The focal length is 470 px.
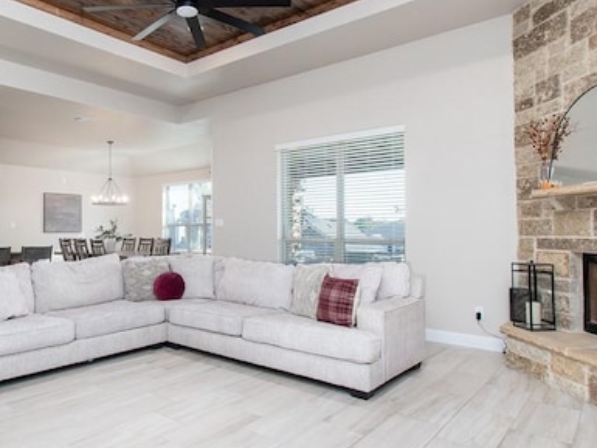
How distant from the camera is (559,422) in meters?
3.03

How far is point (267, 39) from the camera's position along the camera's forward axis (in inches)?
200

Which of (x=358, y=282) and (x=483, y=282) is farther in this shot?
(x=483, y=282)

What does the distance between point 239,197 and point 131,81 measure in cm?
211

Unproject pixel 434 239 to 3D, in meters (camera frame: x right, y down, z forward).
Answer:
(1.34, 0.15, 5.01)

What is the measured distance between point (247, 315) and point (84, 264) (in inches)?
68.3

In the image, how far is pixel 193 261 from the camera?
4901mm

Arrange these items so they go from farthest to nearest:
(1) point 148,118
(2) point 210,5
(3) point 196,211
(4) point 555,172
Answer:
(3) point 196,211 → (1) point 148,118 → (4) point 555,172 → (2) point 210,5

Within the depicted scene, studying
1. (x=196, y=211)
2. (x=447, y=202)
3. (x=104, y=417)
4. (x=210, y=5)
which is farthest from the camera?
(x=196, y=211)

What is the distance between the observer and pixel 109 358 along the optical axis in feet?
13.1

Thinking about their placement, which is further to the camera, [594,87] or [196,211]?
[196,211]

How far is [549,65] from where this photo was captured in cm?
422

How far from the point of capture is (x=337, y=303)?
3663 mm

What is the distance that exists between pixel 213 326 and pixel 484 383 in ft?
7.05

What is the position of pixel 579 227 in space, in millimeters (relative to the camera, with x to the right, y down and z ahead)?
(2145, 20, 3997)

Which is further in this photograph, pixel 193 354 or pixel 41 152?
pixel 41 152

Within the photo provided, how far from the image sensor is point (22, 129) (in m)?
6.98

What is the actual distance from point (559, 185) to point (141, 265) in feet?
12.2

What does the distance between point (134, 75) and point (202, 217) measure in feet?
18.4

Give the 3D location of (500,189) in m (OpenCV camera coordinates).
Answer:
(1.83, -0.32, 4.66)

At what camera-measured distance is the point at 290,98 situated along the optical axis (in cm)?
603

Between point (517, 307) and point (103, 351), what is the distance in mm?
3539

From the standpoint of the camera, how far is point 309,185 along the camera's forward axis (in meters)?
5.97
